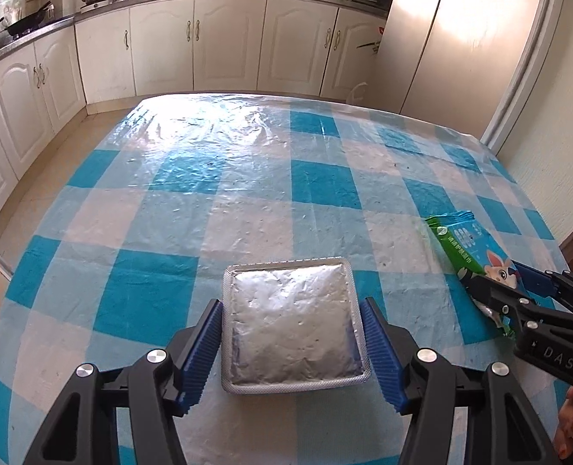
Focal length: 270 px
Q: Let me know whether the blue-and-white checked table located at (x=253, y=179) is farther from the camera than 8 centimetres.
[A] No [B] Yes
A: B
Q: Which is nearer to the camera, would you say: the cow packet located at (x=465, y=244) or the flat square silver foil packet located at (x=292, y=313)?
[A] the cow packet [B] the flat square silver foil packet
A: B
Q: What depth would a depth sensor at the camera report for the point at (x=227, y=309)?
[A] 6 centimetres [B] 3 centimetres [C] 11 centimetres
A: C
Q: Depth reading at the point at (x=344, y=407)?
[A] 30 centimetres [B] 21 centimetres [C] 11 centimetres [D] 15 centimetres
A: C
